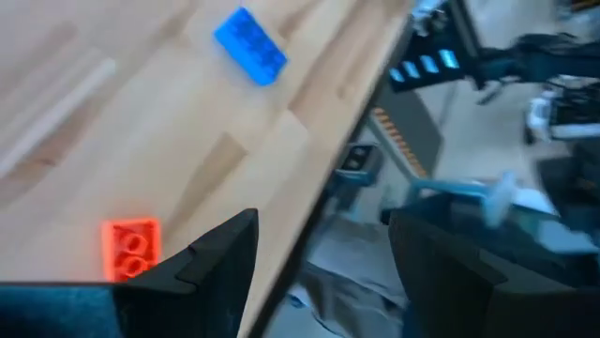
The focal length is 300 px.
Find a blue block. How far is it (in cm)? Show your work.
Position in the image: (240, 34)
Opposite edges: (227, 19), (276, 76)
Apparent span = √((276 - 227)² + (76 - 19)²) = 75 px
Real span ≈ 6.6 cm
Distance = focal length × real span / apparent span = 300 × 6.6 / 75 = 26.4 cm
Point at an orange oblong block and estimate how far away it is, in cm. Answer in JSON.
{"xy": [132, 248], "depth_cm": 21.7}
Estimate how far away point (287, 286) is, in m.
0.34
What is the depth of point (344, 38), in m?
0.40
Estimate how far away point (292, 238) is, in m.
0.34
